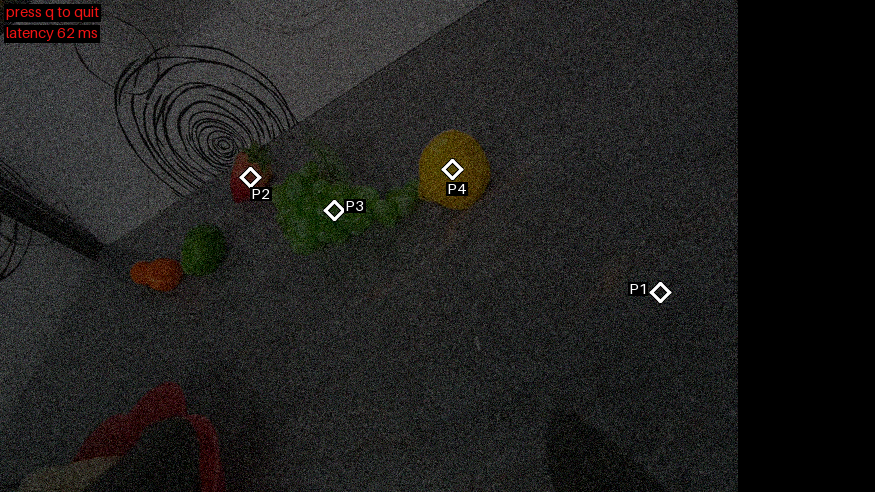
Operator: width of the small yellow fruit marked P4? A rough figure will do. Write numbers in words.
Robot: five centimetres
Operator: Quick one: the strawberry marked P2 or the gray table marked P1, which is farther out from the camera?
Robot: the strawberry
